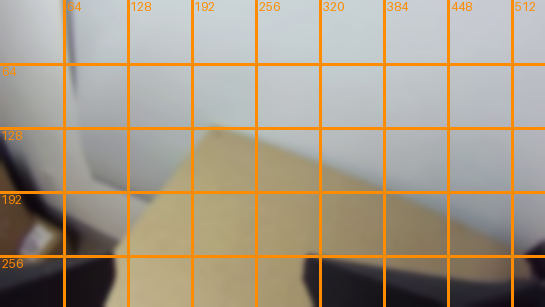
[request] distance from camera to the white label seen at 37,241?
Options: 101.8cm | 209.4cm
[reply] 101.8cm
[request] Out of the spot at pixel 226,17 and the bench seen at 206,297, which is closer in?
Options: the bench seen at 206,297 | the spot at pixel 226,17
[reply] the bench seen at 206,297
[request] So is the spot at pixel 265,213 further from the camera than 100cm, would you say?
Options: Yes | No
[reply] No
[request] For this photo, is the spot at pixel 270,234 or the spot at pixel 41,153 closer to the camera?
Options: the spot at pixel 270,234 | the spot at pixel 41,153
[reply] the spot at pixel 270,234
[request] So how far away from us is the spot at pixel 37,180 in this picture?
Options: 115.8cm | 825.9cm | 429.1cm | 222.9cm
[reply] 115.8cm
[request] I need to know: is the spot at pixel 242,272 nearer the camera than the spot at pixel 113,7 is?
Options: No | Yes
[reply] Yes
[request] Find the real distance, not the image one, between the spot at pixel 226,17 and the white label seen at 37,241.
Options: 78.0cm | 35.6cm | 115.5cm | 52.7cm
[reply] 115.5cm
